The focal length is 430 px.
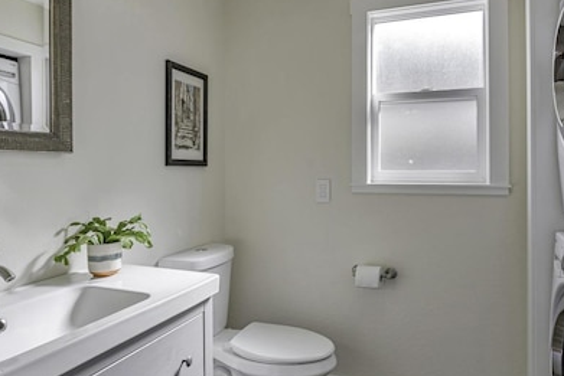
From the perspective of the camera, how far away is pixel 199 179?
7.89ft

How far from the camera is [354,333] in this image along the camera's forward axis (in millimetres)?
2379

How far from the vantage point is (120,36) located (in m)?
1.82

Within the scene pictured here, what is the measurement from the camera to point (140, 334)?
124 centimetres

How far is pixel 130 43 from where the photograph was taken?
187cm

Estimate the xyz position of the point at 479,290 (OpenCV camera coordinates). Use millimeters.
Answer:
(976, 503, 2152)

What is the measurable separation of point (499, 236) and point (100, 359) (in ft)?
6.00

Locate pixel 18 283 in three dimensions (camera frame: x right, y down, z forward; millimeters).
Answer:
(-857, 307, 1415)

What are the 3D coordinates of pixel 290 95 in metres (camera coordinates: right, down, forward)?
(0.05, -0.54, 2.48)

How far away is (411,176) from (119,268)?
1532 mm

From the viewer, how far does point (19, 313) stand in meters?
1.26

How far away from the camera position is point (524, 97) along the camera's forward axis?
2.05 m

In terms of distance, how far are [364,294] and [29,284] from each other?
1585mm

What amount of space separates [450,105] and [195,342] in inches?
67.2

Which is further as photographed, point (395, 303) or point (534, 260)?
point (395, 303)

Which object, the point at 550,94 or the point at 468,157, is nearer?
the point at 550,94

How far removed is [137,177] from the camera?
1939mm

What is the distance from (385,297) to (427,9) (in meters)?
1.53

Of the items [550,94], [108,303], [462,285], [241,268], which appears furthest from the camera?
[241,268]

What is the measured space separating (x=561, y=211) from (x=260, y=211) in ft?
4.95

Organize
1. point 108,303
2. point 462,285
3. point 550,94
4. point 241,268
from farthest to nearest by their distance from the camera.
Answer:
point 241,268
point 462,285
point 550,94
point 108,303

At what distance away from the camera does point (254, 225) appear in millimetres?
2587

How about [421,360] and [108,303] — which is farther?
[421,360]
